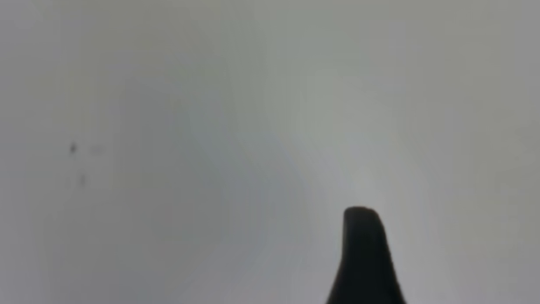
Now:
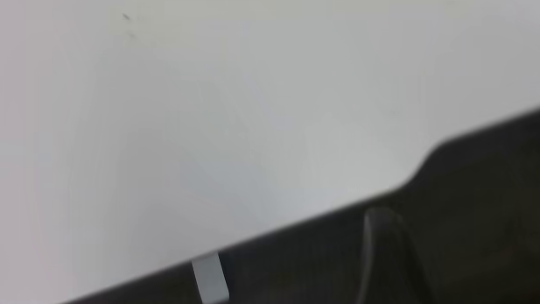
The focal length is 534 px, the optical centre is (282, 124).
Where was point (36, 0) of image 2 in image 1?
out of view
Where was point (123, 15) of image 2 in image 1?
[76, 146]
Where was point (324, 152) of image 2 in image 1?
out of view
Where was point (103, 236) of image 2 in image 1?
out of view
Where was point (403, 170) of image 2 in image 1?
out of view
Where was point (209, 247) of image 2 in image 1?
out of view
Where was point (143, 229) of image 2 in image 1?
out of view
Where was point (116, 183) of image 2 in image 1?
out of view
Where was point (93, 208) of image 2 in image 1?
out of view
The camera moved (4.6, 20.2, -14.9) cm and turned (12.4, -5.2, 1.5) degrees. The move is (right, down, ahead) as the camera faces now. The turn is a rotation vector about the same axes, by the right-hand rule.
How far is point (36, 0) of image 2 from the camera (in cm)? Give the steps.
Same point in image 1: out of view, so can't triangulate
Estimated depth: about 52.1 cm
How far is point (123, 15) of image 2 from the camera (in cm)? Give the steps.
Same point in image 1: (76, 146)
Lens distortion: small
Without the rotation = (76, 146) rotated by (-12.4, 5.2, -1.5) degrees = (126, 267)
Shift in y = 267 - 15 = 252 px
Pixels from centre = 267 - 124 = 143 px
Depth = (focal length * move down - pixels from centre * move ahead) / shift = (534 * 20.2 - 143 * (-14.9)) / 252 = (10786.8 - (-2130.7)) / 252 = 12917.5 / 252 = 51.3 cm
